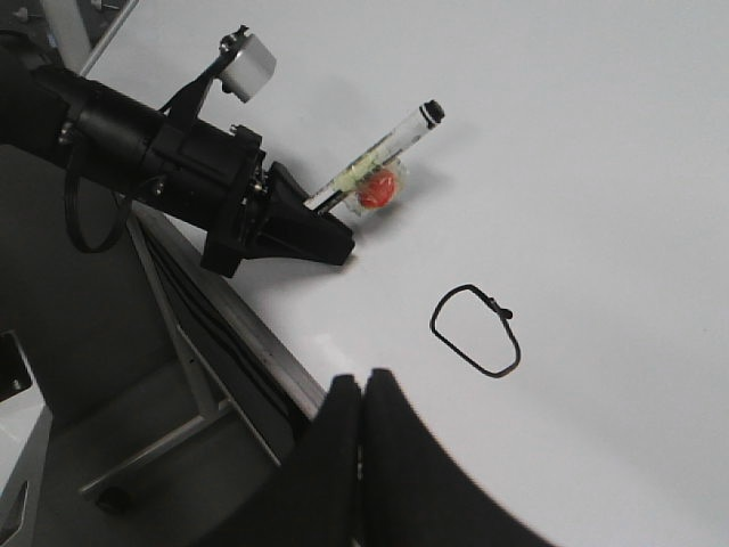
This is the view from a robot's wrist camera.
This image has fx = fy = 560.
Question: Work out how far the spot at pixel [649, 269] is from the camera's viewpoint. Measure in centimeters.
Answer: Measured from the camera, the spot at pixel [649, 269] is 30.3cm away.

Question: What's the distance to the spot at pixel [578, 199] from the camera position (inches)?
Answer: The spot at pixel [578, 199] sits 13.1in from the camera.

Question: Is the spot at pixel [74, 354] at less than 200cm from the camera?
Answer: yes

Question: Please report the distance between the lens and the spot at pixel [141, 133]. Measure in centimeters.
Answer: The spot at pixel [141, 133] has a depth from the camera of 32.2cm.

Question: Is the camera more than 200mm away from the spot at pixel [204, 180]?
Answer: yes

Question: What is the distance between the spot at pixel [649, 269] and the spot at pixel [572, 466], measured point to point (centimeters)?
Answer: Going straight from the spot at pixel [649, 269] to the spot at pixel [572, 466] covers 11.3cm.

